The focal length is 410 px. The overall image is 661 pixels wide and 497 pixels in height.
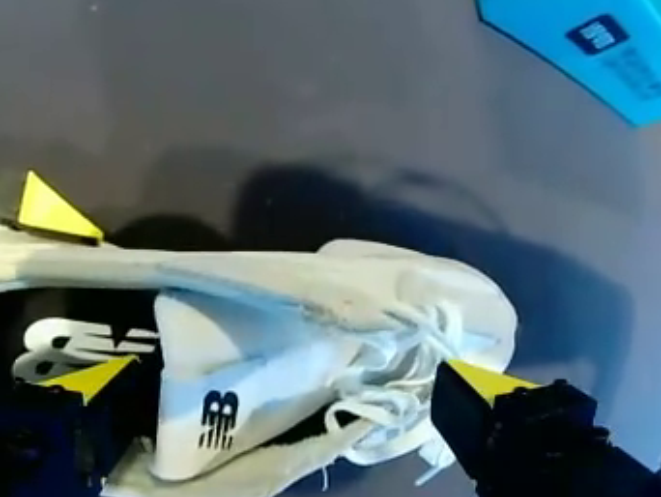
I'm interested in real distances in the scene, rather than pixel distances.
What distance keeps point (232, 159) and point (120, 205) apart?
0.06m

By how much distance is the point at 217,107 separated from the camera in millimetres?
199

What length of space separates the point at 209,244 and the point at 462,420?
0.14 m

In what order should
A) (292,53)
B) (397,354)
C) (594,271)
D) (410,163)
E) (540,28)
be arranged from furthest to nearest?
1. (594,271)
2. (540,28)
3. (410,163)
4. (292,53)
5. (397,354)

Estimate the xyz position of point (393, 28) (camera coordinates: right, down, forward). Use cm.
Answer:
(4.8, -15.5, 25.7)

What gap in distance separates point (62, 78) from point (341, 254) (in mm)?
173

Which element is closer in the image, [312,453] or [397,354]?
[312,453]

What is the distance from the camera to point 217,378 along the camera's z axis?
0.317 feet

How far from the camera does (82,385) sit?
0.267ft

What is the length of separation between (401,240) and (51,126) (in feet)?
0.68

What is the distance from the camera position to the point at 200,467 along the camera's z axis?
0.09m

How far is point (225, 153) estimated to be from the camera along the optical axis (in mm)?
199

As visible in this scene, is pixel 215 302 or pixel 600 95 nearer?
pixel 215 302

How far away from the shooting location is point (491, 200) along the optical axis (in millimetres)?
286

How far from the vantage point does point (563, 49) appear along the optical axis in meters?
0.33

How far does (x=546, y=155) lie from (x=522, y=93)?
0.06m

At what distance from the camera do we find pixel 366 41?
24.5 centimetres

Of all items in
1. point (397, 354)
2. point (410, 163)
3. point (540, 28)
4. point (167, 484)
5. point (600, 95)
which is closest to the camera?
point (167, 484)

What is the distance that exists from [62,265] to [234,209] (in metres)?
0.11

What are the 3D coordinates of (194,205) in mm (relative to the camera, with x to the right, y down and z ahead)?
(-67, -20, 191)

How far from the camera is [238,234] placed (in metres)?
0.20

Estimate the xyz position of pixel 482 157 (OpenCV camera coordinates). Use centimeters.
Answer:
(11.5, -6.6, 28.5)

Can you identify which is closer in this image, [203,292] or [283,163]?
[203,292]
